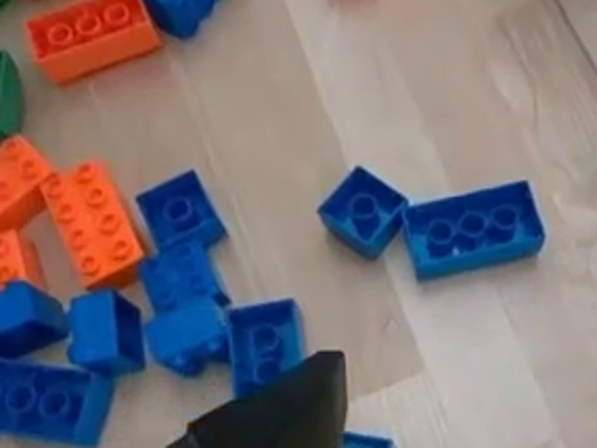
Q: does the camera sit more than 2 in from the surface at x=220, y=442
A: Yes
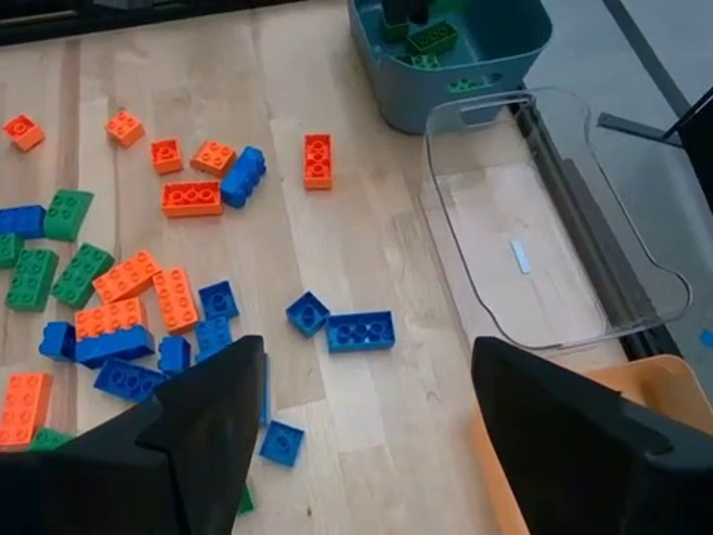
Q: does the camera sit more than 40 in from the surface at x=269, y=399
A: No
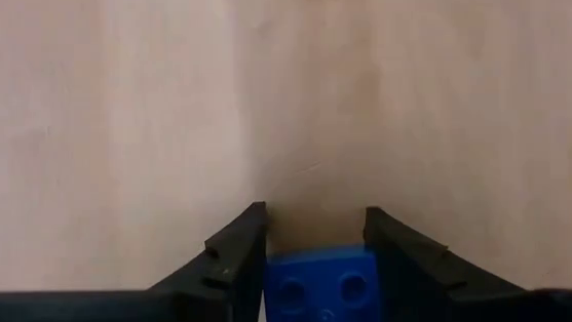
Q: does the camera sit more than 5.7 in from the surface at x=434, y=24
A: No
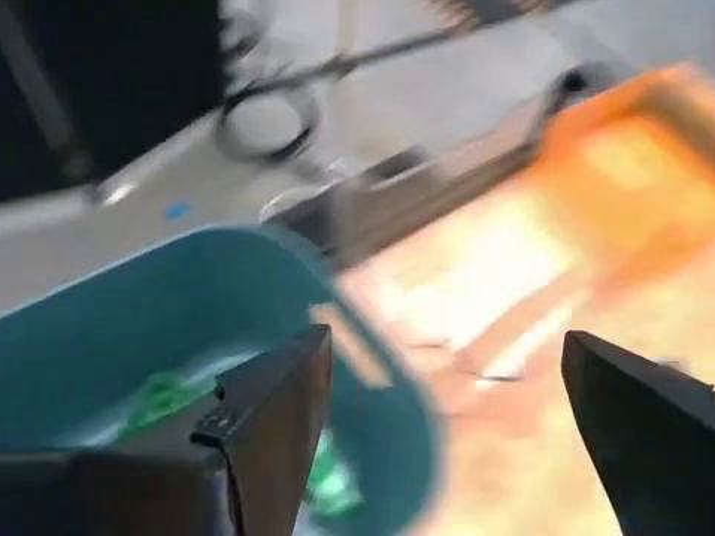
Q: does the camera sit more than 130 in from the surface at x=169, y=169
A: No
